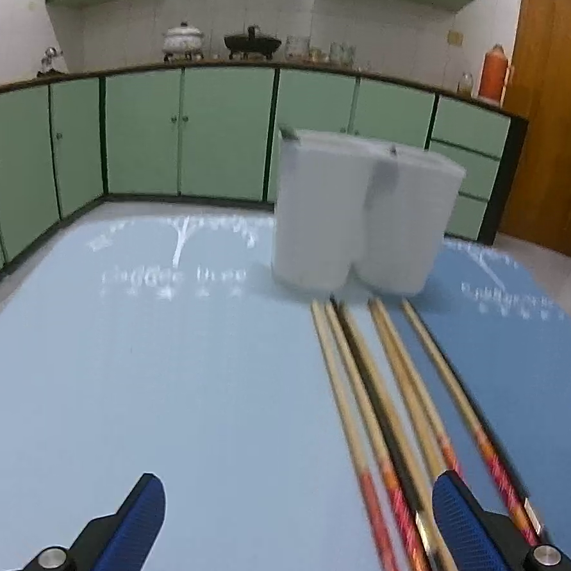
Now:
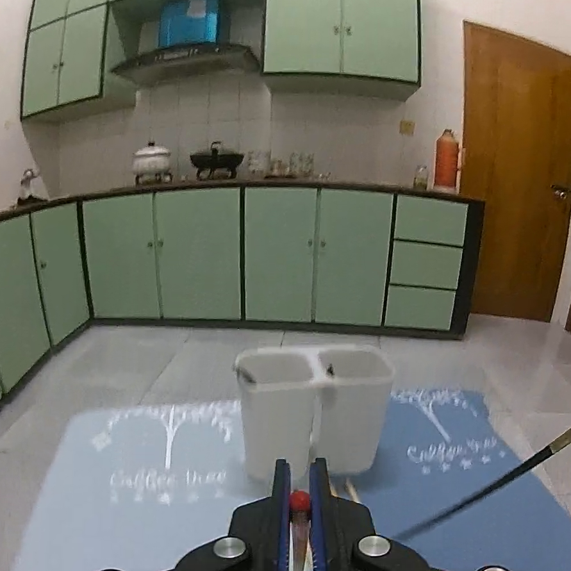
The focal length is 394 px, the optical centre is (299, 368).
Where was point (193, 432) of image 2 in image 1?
[210, 237]
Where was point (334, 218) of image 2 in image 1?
[371, 109]
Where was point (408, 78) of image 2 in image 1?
out of view
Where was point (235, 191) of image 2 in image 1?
[269, 71]
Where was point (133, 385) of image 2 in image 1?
hidden
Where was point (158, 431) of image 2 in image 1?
[168, 235]
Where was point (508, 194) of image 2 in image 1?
[551, 124]
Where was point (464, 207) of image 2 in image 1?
[506, 121]
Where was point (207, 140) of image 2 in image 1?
[244, 25]
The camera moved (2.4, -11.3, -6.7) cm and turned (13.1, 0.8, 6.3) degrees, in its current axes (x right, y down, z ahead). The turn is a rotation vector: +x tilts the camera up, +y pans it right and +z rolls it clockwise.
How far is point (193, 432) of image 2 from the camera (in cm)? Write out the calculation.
Same point in image 1: (210, 237)
Lens distortion: too large to triangulate
Depth ≈ 47.0 cm
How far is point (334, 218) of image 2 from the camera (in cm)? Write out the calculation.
Same point in image 1: (371, 109)
Lens distortion: too large to triangulate
Depth ≈ 179.0 cm
